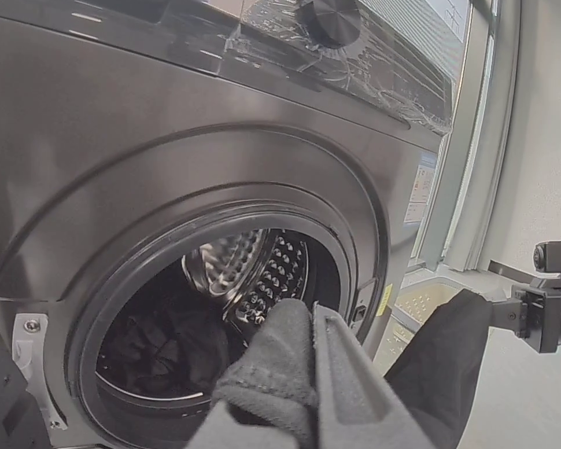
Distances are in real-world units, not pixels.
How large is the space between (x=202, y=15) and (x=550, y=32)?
9.183ft

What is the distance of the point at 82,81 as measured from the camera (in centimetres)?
13.9

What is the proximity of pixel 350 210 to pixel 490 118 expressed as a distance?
2.15m

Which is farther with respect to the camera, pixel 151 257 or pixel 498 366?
pixel 498 366

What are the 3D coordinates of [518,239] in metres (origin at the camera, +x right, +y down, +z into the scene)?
(1.808, 0.211, 1.937)

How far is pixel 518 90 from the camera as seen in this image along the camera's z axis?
1.75 meters

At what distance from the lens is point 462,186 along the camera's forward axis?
1942 millimetres

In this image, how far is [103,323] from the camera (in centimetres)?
20.9

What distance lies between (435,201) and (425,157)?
178.7 cm

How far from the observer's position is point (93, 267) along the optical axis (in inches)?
7.62

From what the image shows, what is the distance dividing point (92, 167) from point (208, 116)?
8.3cm

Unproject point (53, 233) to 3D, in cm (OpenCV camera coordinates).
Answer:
(-14.3, 1.2, 16.7)

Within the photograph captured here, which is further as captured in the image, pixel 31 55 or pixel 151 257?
pixel 151 257

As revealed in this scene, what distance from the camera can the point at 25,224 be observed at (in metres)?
0.15

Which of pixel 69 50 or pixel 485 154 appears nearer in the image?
pixel 69 50

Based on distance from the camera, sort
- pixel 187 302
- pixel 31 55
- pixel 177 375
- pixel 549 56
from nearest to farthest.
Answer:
pixel 31 55
pixel 177 375
pixel 187 302
pixel 549 56

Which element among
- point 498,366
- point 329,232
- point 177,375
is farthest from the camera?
point 498,366

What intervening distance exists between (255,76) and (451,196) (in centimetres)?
206.1

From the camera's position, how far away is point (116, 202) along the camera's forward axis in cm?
18.5

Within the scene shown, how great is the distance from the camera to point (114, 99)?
6.06 inches

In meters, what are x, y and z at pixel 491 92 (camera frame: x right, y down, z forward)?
(1.562, -0.892, 1.735)

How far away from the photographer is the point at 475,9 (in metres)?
1.52

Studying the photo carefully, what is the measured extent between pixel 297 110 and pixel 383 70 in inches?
4.73
